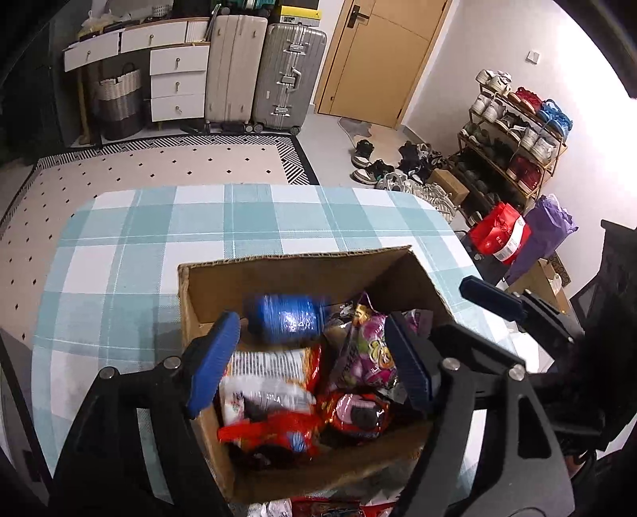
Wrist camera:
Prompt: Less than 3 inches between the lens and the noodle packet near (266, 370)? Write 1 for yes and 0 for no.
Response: 0

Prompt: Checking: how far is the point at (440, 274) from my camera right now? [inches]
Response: Its depth is about 15.8 inches.

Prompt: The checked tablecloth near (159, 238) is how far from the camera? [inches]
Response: Somewhere near 11.5 inches.

